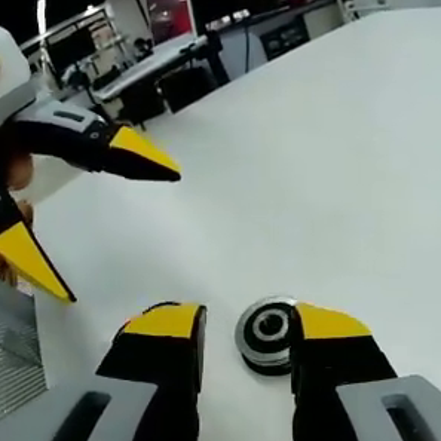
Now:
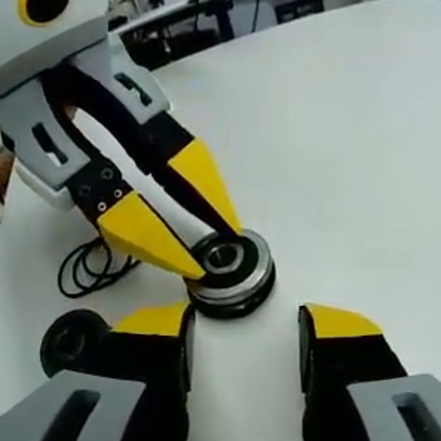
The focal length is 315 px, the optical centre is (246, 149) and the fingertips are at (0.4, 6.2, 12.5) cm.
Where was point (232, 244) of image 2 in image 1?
[278, 312]
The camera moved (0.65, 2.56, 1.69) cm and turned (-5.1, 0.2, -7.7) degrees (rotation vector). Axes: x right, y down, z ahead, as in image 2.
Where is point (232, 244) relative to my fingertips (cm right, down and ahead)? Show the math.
Match in image 1: (278, 312)
Lens distortion: too large to triangulate
Depth ≈ 14.0 cm
Right of the camera ≈ -0.6 cm
Down from the camera ≈ 4.4 cm
From the fingertips = (right, down, depth) − fingertips = (-0.6, 4.4, 14.0) − (0.4, 6.2, 12.5) = (-1.0, -1.8, 1.5) cm
Would closing now pinch that exact spot? no
